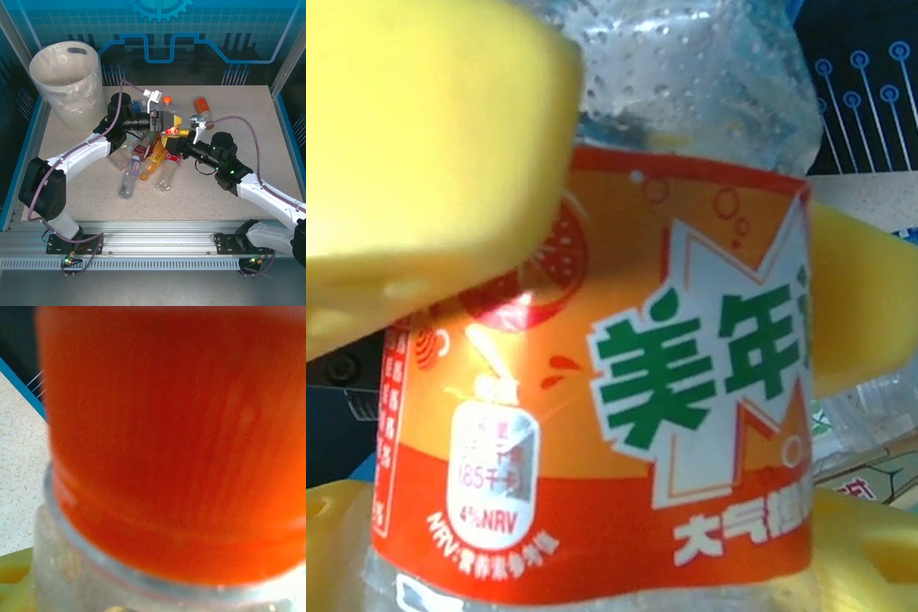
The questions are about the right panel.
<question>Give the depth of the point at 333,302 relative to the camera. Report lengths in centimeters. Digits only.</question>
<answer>4.5</answer>
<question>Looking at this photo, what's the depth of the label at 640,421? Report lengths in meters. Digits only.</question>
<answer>0.054</answer>
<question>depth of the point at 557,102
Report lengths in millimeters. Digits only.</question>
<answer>35</answer>
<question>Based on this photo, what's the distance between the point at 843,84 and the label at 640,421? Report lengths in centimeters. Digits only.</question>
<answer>61.8</answer>
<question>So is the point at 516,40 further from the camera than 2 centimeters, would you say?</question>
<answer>yes</answer>
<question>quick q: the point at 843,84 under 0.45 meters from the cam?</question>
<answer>no</answer>
